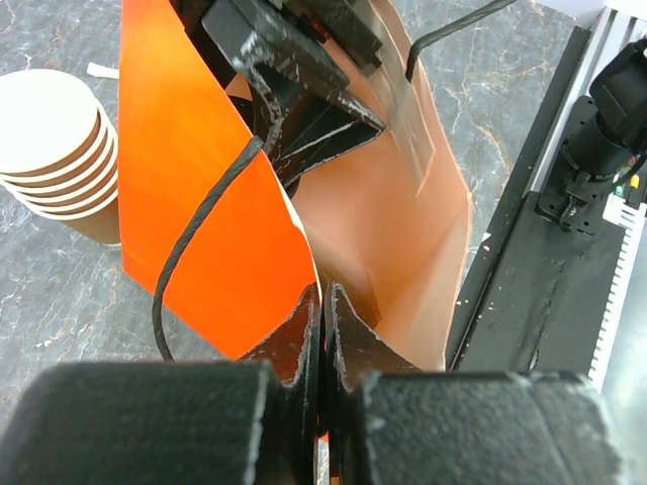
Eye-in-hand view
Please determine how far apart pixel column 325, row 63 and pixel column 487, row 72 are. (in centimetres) 48.8 centimetres
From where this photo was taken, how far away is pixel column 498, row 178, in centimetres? 46.3 centimetres
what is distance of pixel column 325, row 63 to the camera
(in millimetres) 130 millimetres
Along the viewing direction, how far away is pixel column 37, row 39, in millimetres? 508 millimetres
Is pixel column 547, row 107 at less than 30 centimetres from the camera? No
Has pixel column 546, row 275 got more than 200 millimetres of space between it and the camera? Yes
